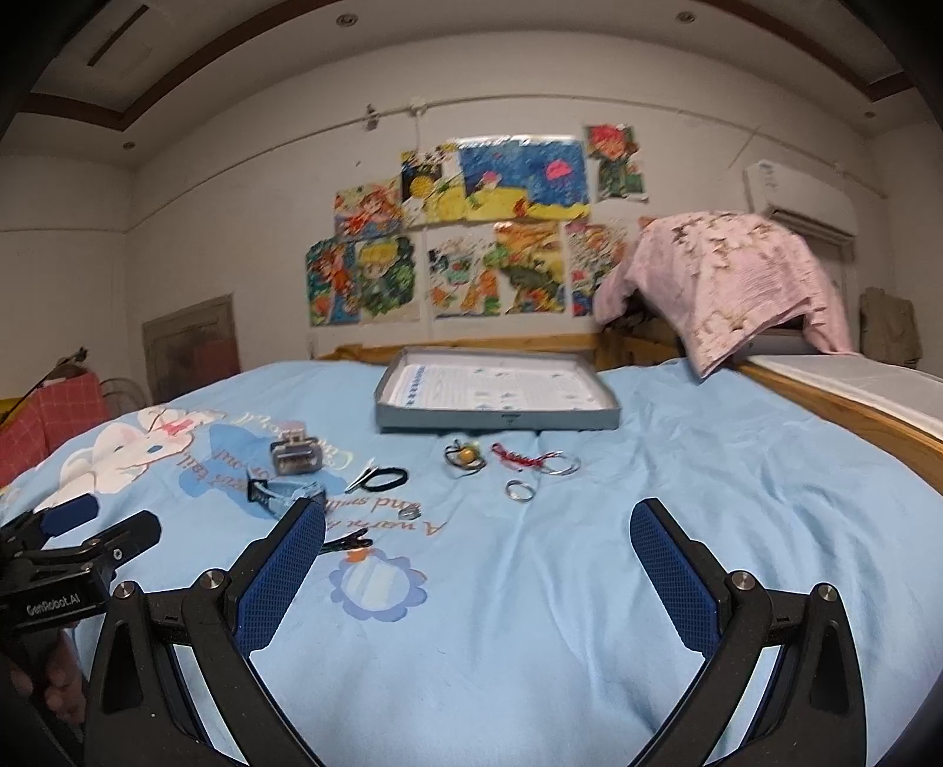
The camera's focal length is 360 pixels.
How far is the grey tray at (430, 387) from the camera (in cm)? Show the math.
Real size: about 37.6 cm
Edge pixels: (376, 389), (609, 389)
Size in pixels = 609 - 376 = 233 px
Depth = focal length * real size / size in pixels = 360 * 37.6 / 233 = 58.1 cm
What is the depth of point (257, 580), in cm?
6.3
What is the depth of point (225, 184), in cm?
131.1
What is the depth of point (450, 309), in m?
1.392
